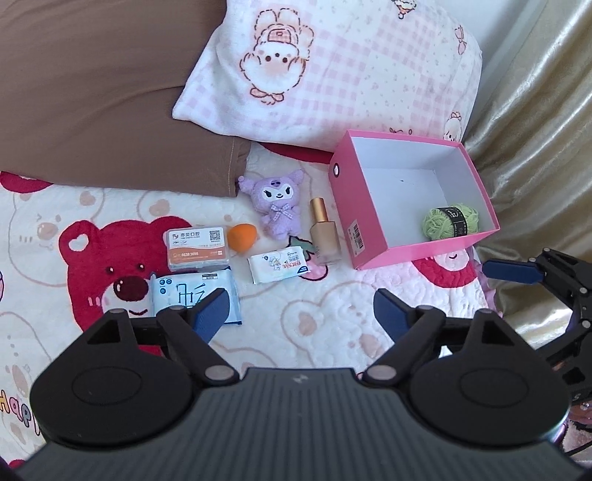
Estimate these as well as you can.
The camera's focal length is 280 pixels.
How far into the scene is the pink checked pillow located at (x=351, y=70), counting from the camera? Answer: Approx. 40.7cm.
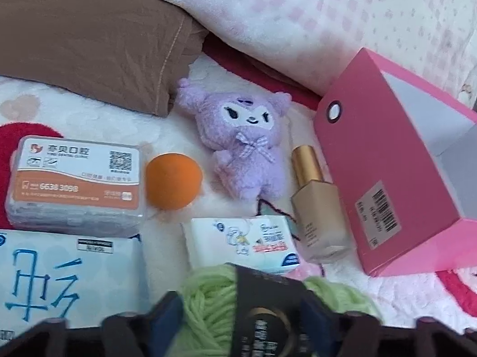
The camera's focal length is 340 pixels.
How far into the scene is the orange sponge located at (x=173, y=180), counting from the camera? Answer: Approx. 22.2cm.
